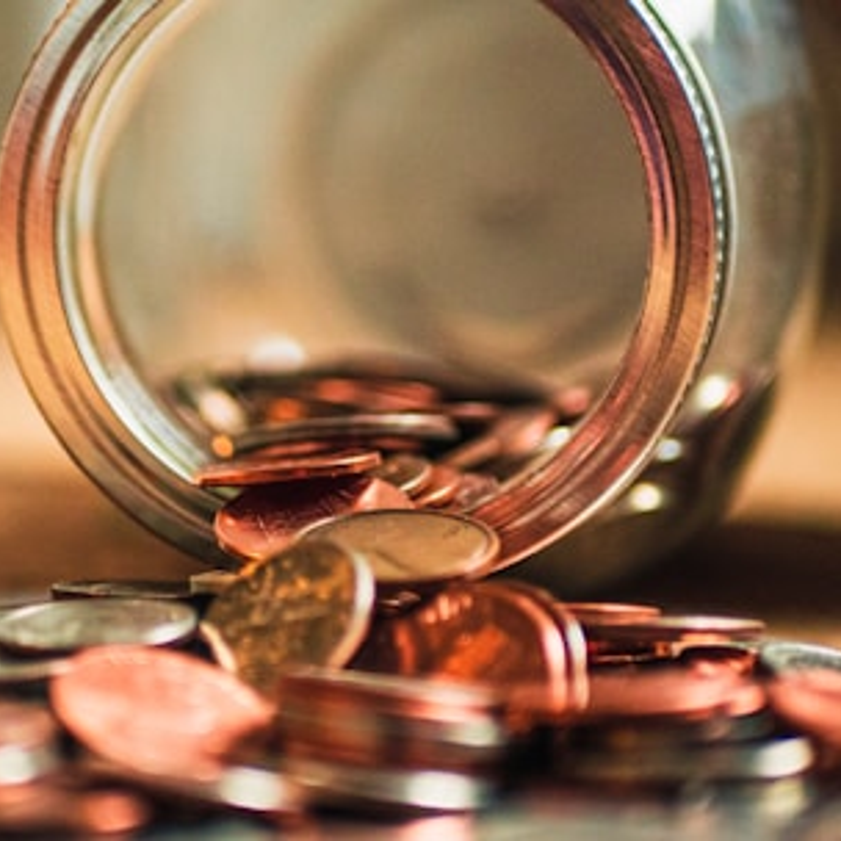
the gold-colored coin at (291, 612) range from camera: 0.24 m
